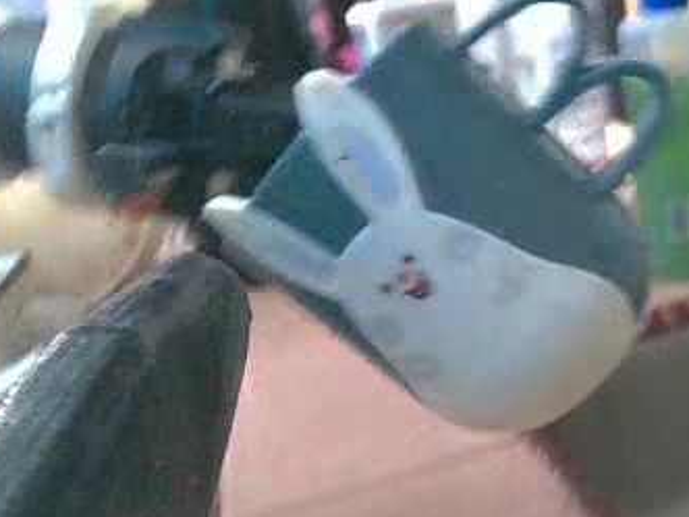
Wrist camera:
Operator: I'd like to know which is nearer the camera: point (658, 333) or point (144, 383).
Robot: point (144, 383)
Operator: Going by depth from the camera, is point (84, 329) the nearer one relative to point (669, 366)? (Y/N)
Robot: Y
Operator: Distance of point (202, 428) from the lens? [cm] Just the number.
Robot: 8.6
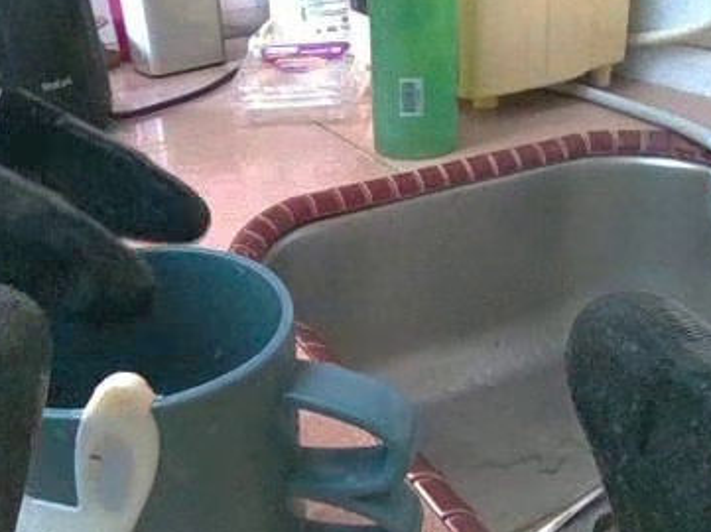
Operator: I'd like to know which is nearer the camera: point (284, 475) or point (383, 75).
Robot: point (284, 475)
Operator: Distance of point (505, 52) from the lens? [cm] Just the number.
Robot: 60.1
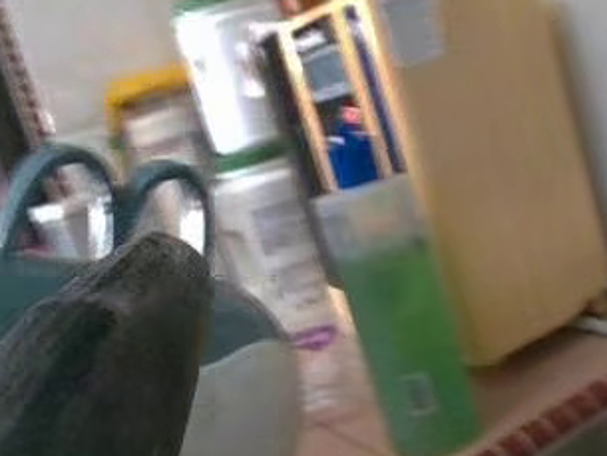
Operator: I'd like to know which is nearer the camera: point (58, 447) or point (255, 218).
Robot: point (58, 447)
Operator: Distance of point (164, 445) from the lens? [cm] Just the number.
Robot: 8.5
